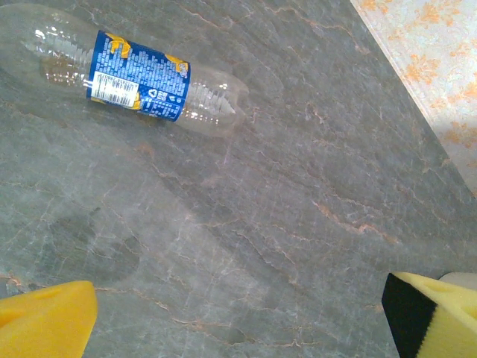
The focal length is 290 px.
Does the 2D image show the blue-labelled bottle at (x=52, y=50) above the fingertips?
yes
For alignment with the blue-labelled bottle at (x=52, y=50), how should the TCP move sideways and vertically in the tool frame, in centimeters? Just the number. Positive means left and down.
[14.0, -6.5]
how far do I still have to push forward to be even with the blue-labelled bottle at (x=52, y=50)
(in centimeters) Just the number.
16.6
